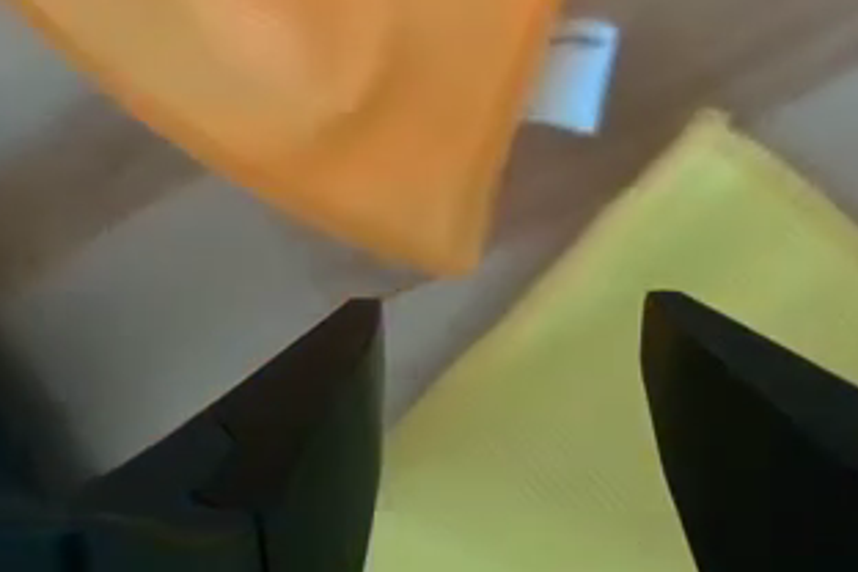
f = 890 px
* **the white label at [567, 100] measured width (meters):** 0.012
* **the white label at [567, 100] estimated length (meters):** 0.021
